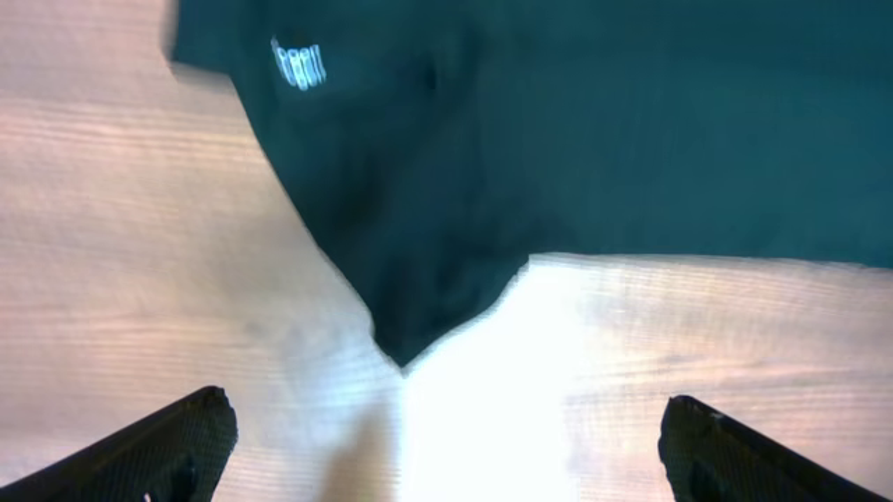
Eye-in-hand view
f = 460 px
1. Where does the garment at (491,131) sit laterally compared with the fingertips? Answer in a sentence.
Measured left/right from the fingertips, the garment sits 3.3 cm to the right.
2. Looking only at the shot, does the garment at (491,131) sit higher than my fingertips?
Yes.
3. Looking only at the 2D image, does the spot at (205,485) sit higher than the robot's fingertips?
No.
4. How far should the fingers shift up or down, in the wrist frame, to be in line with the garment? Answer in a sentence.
Looking through the wrist camera, the vertical separation between the gripper's forward line and the garment is 0.2 cm up.
